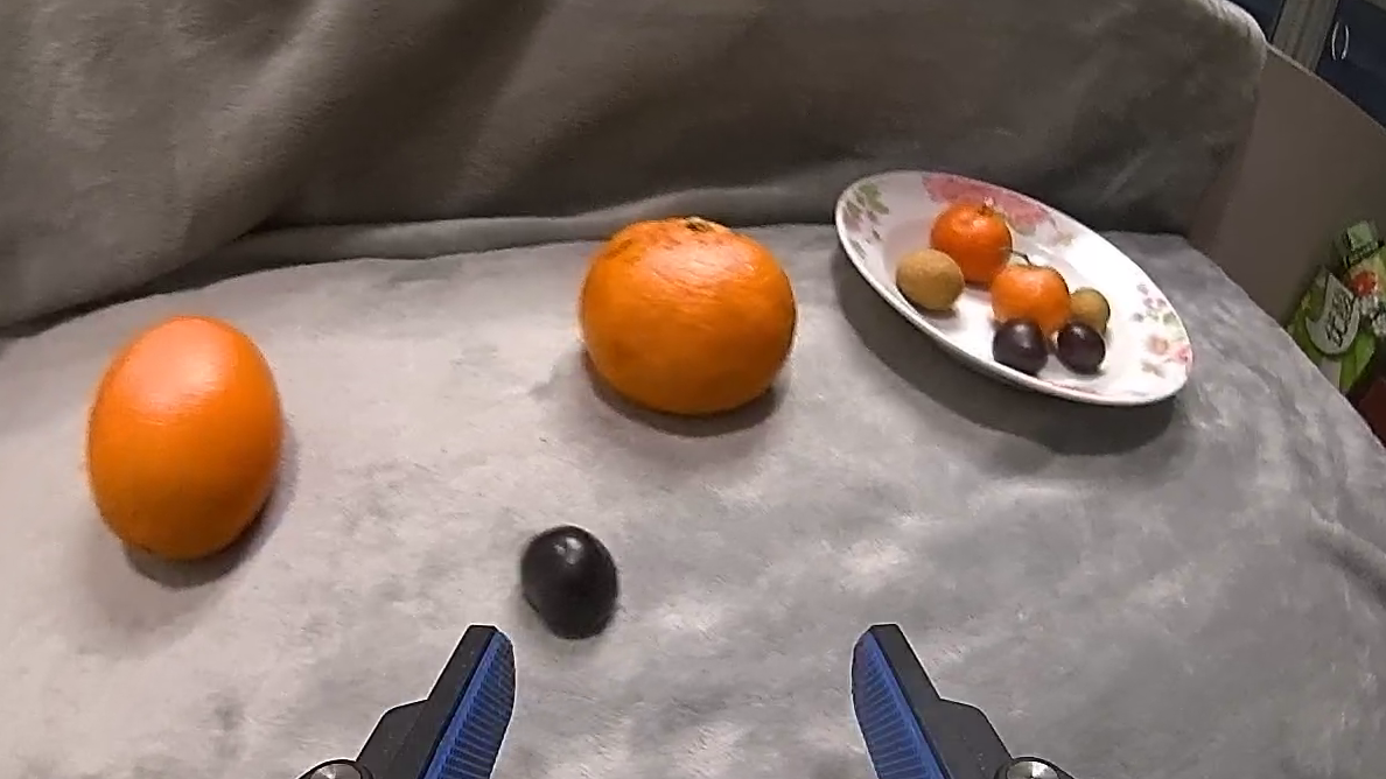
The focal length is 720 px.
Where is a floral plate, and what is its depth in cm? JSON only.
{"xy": [1154, 369], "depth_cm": 26.3}
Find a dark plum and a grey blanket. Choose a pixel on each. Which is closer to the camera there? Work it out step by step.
Dark plum: pixel (567, 581), depth ≈ 17.2 cm
Grey blanket: pixel (466, 30), depth ≈ 24.0 cm
Compare the depths: 17.2 < 24.0
Closer: dark plum
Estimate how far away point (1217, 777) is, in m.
0.154
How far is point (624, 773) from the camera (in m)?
0.154
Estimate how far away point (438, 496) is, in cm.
20.5
